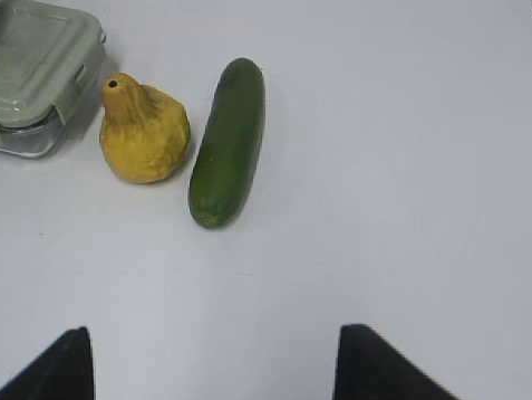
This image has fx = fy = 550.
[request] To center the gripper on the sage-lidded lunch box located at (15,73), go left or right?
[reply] left
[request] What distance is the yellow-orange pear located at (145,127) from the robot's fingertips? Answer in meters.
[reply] 0.291 meters
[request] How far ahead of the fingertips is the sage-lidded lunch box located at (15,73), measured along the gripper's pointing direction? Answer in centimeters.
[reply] 33.0 centimeters
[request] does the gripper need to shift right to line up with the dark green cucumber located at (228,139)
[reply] yes
